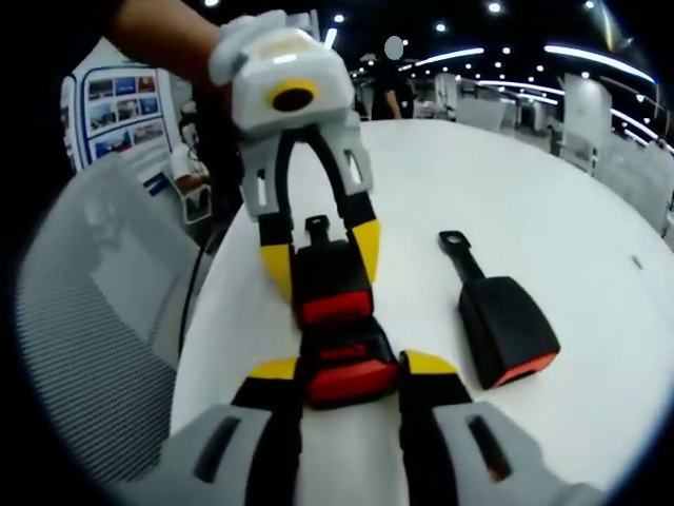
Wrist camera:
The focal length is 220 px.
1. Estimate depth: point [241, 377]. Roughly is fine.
12 cm or so.
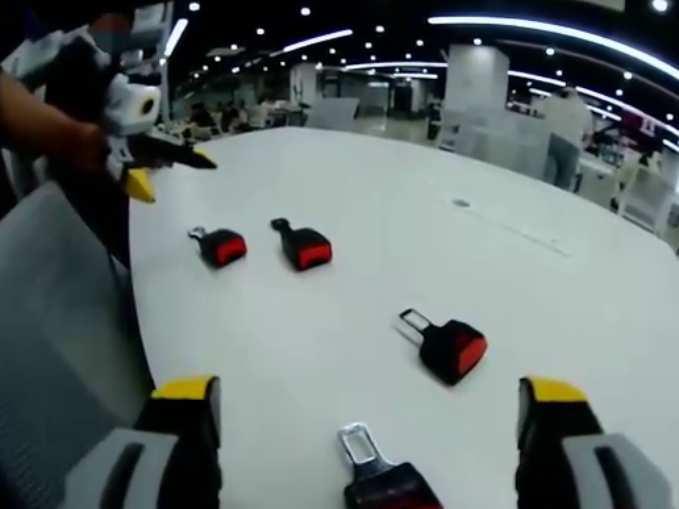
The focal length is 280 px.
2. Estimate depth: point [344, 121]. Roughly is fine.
152 cm or so.
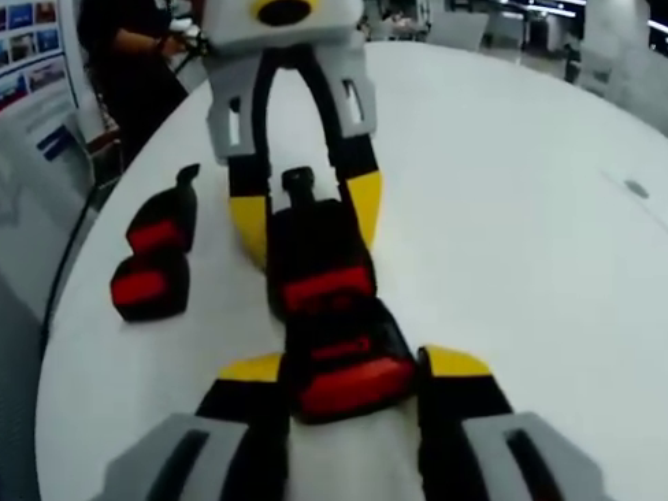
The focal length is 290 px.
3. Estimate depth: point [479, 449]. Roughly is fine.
5 cm or so.
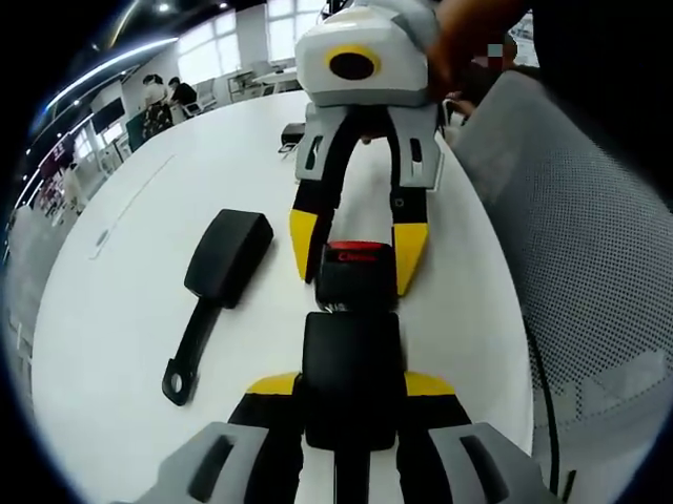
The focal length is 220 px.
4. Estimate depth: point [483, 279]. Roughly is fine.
15 cm or so.
